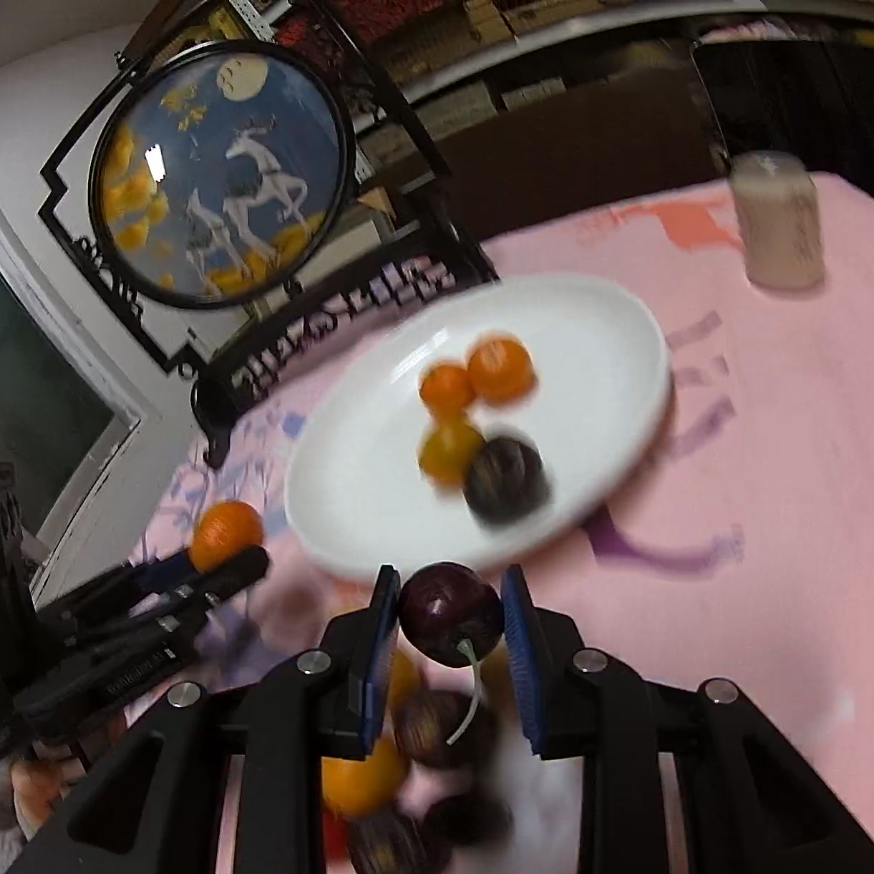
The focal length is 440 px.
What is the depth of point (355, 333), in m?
0.478
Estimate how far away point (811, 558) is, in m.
0.129
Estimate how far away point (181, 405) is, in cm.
121.5
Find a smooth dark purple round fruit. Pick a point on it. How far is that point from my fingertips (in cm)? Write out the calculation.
Where the fingertips would meet: pixel (457, 588), depth ≈ 12.9 cm
Smooth dark purple round fruit: pixel (449, 605), depth ≈ 11.2 cm
Ahead = object depth - fingertip depth = 11.2 - 12.9 = -1.7 cm
Right of the fingertips ≈ -0.2 cm
Down from the fingertips ≈ 0.0 cm
Total distance = √(ahead² + right² + down²) = √((-1.7)² + (-0.2)² + 0.0²) = 1.7 cm
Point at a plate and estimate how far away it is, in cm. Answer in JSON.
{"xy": [361, 508], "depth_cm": 27.4}
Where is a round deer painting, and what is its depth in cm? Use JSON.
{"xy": [217, 176], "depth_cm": 32.3}
